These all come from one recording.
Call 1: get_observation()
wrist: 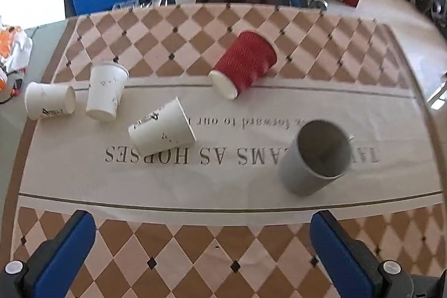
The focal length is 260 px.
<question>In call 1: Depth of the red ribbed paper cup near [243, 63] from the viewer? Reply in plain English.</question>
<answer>Looks like 41.7 cm.</answer>
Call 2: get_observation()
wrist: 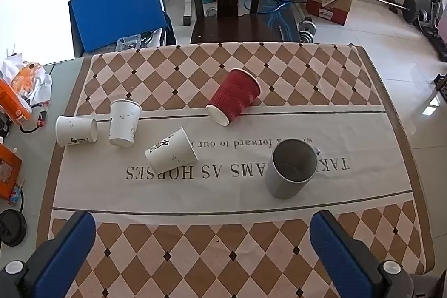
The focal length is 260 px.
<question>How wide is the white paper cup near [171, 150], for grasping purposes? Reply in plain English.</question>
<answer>roughly 6.2 cm</answer>
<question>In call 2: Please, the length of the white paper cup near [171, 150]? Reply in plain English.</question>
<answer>Somewhere around 9.1 cm.</answer>
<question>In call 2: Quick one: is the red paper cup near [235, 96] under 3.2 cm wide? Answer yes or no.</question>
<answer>no</answer>
